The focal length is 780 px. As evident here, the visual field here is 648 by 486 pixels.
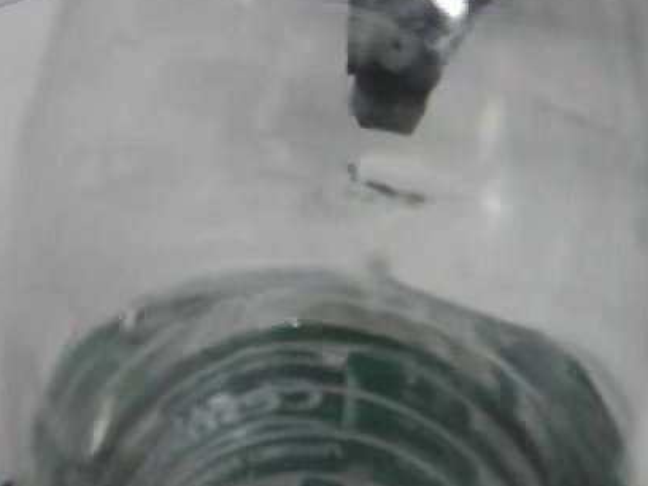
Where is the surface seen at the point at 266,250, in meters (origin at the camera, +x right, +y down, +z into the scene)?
(-0.022, 0.003, 0.295)

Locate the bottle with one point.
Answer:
(337, 340)

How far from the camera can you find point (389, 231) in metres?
0.31

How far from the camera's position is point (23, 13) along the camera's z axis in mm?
530

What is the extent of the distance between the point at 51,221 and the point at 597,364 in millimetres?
204

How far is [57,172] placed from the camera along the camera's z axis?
334 millimetres

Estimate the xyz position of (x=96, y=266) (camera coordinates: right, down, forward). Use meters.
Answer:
(-0.082, 0.008, 0.279)

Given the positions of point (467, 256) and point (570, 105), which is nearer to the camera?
point (467, 256)

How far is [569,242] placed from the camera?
0.31 meters

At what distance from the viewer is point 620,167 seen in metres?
0.37

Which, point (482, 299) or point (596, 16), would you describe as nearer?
point (482, 299)

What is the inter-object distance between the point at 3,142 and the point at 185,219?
0.11m

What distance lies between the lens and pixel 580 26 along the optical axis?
0.51 meters

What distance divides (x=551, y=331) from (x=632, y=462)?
0.191ft

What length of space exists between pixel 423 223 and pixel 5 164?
183mm

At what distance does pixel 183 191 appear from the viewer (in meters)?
0.33

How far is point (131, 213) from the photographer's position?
1.018ft
